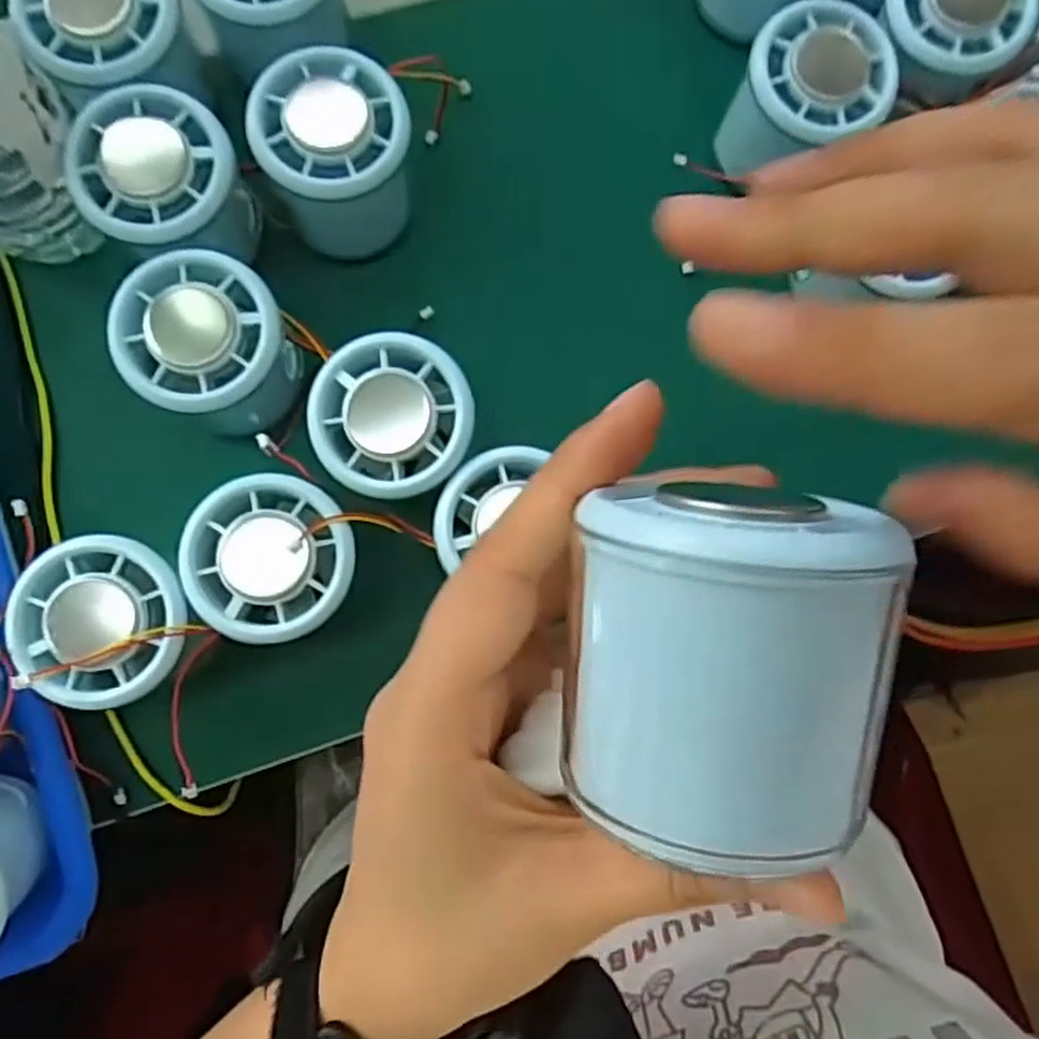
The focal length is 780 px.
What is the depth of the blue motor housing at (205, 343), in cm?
29.9
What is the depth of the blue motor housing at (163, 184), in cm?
29.8
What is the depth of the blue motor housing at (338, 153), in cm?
30.5
